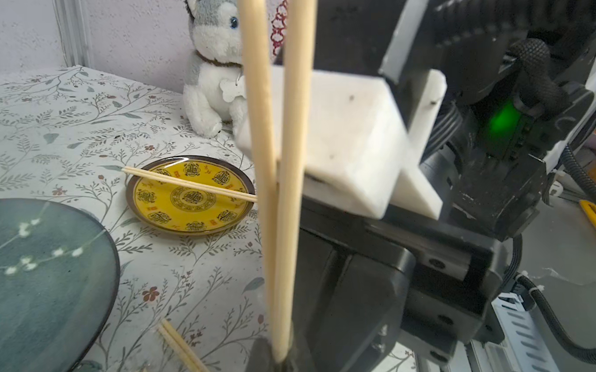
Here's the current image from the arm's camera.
Prompt: distance camera the upright disposable chopsticks at (288, 151)
Give it in inches. Round it. Number only.
Response: 2

Prompt: How far is the point at (81, 161) from where the picture was taken in inches? Round it. Number only.
Response: 15

Prompt: Is the separation between the point at (88, 218) and the camera under 30 inches? Answer yes or no.
Response: Yes

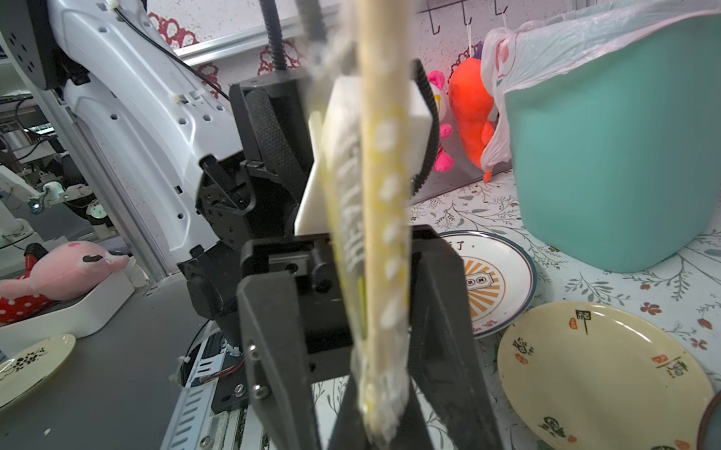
Prompt: distance camera the cream plate at (598, 391)
Give it in inches. Round it. Number only.
Response: 11

Prompt: How far is the white plate at (503, 279) from where the picture was taken in inches? Round it. Number only.
Response: 16

Prompt: Is the separation between the point at (555, 66) and the camera under 20 inches? Answer yes or no.
Response: Yes

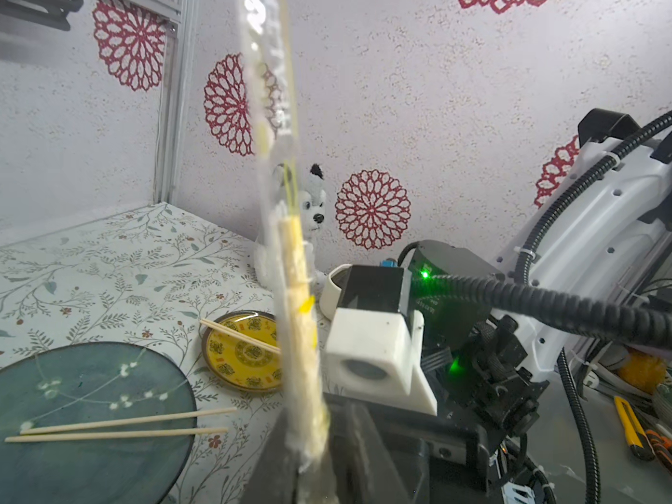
Prompt: distance camera the point at (456, 472)
Give it in inches. Round it. Number only.
Response: 6

Prompt: How far is the point at (339, 360) from where the picture was taken in inches? Round it. Number only.
Response: 5

Prompt: Is the separation between the point at (655, 471) and the camera under 15 inches? Answer yes or no.
Response: No

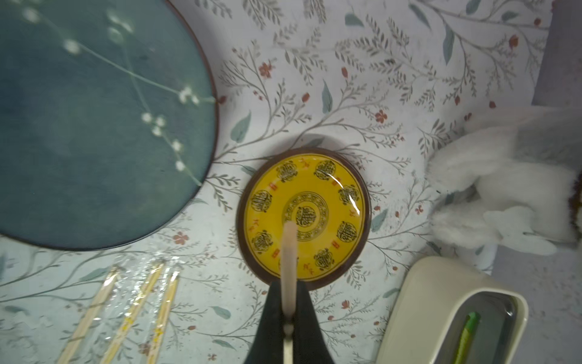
Prompt: distance camera the point at (332, 345)
Give it in inches. Round it. Number only.
Response: 11

Prompt: How far is the point at (173, 191) from where the picture was taken in inches? Round it. Number only.
Response: 7

Prompt: Is the separation between the small yellow patterned plate at (327, 189) and the camera under 21 inches? Answer yes or no.
Response: Yes

